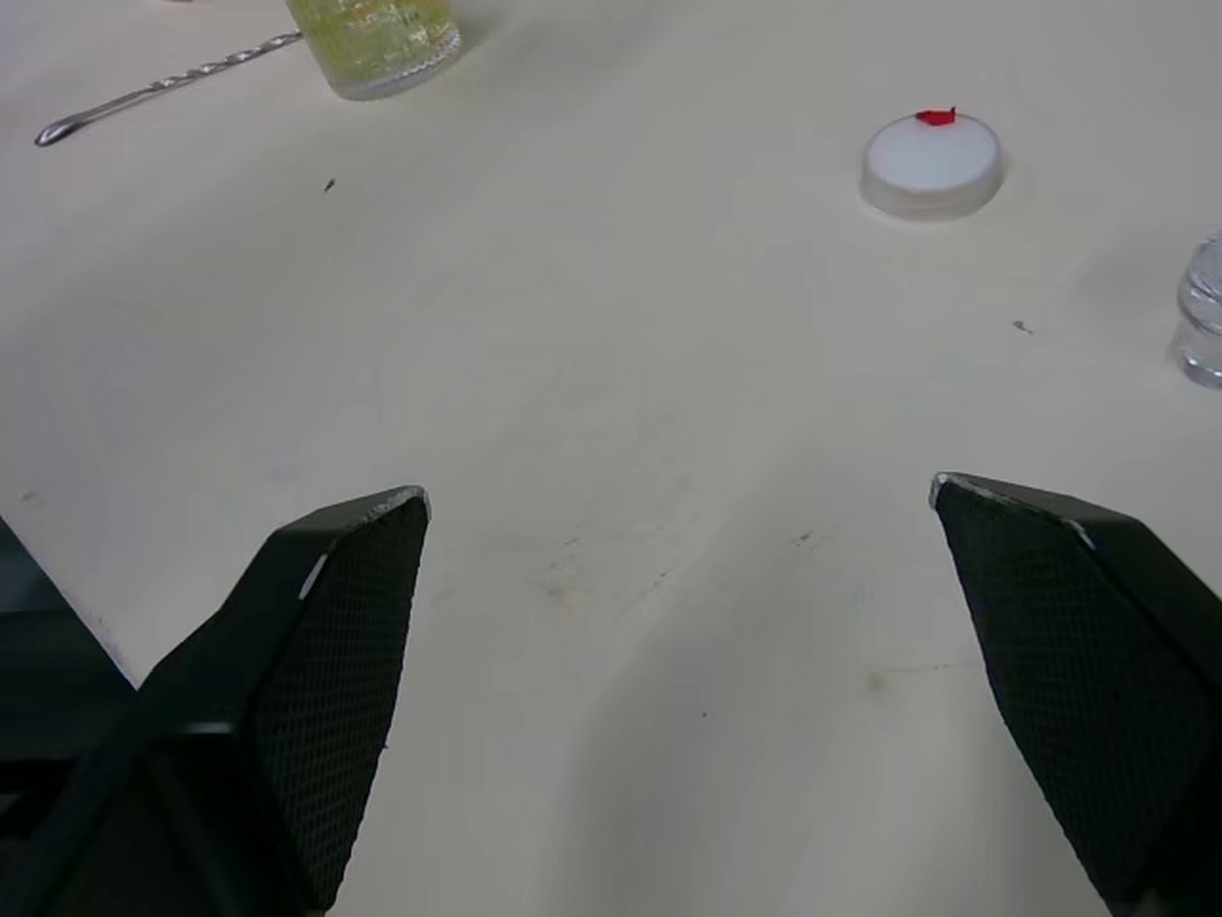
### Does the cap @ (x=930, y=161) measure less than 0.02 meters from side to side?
No.

